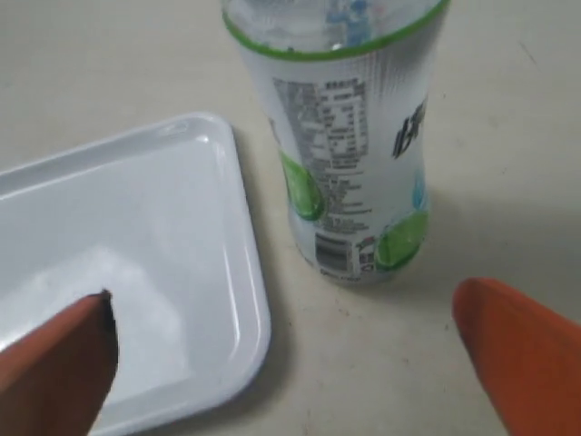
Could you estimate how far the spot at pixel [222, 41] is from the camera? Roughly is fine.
394 millimeters.
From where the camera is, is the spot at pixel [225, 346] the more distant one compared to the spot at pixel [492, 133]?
Nope.
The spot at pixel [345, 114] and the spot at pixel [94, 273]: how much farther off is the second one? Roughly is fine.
125 millimeters.
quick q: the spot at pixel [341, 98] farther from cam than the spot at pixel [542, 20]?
Nope.
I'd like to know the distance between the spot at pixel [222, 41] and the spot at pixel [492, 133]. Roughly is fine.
239 millimeters.
